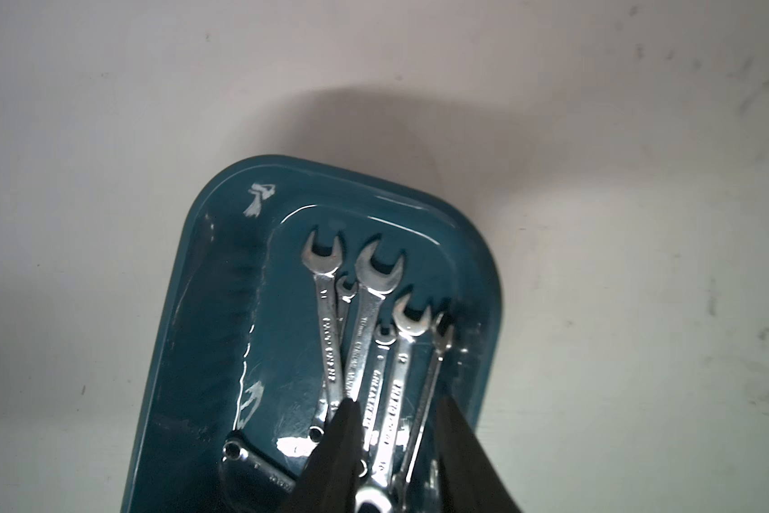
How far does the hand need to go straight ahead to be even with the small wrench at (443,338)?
9.0 cm

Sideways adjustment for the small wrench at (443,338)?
3.2 cm to the right

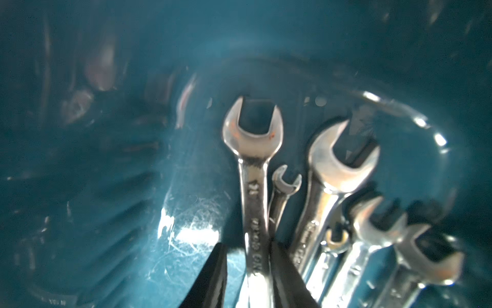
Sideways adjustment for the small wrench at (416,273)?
8.9 cm to the right

